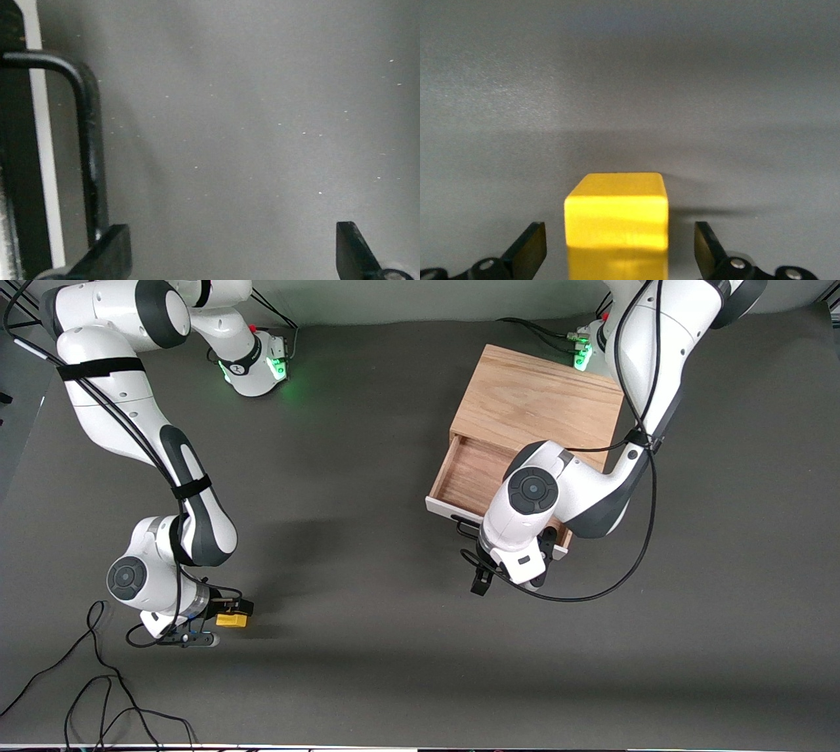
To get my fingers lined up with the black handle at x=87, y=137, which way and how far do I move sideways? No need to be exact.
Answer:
6 centimetres to the left.
